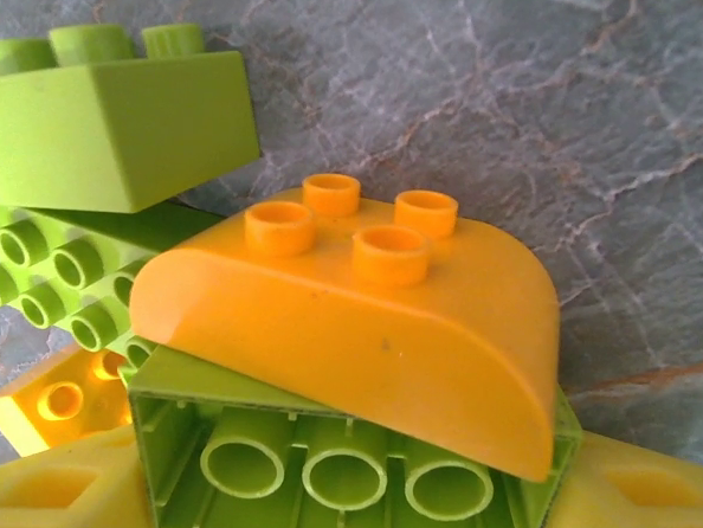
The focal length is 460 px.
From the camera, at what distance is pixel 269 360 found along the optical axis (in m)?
0.062

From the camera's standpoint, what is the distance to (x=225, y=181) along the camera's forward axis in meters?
0.094

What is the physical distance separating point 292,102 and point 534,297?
2.02 inches

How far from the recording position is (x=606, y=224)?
6.8 centimetres

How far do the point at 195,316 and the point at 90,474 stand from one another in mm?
30

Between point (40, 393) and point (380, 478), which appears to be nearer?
point (380, 478)

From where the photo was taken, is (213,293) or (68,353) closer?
(213,293)

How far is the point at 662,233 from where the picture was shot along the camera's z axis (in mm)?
66

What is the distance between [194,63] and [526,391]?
6.4 cm

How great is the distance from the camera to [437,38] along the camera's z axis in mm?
67

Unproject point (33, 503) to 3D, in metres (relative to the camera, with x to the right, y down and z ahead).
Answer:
(-0.048, 0.036, 0.069)

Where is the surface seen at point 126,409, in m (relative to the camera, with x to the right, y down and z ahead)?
(-0.063, 0.041, 0.128)

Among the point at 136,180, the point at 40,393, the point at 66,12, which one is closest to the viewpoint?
the point at 136,180

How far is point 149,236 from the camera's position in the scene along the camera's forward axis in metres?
0.087

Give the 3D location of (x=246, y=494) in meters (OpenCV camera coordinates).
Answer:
(-0.016, 0.036, 0.071)

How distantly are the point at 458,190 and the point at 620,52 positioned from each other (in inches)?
1.11

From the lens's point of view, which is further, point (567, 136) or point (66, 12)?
point (66, 12)

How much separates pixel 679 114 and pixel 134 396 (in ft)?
0.268

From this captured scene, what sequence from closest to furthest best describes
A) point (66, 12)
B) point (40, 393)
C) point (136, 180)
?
point (136, 180) < point (66, 12) < point (40, 393)

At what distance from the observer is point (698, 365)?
0.236 ft

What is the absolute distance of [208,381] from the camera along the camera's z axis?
6.5cm

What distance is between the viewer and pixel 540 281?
0.221 feet
